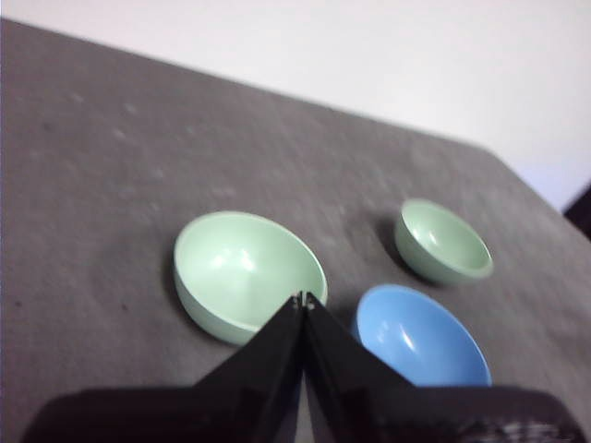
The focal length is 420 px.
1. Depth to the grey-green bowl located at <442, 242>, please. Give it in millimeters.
about 611 mm
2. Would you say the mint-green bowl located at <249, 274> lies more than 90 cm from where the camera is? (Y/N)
N
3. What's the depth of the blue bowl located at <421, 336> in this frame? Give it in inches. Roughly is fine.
about 17 in
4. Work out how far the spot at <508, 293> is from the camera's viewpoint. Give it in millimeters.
about 628 mm
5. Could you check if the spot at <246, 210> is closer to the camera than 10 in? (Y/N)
N
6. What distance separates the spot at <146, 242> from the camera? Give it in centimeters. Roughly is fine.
about 41 cm
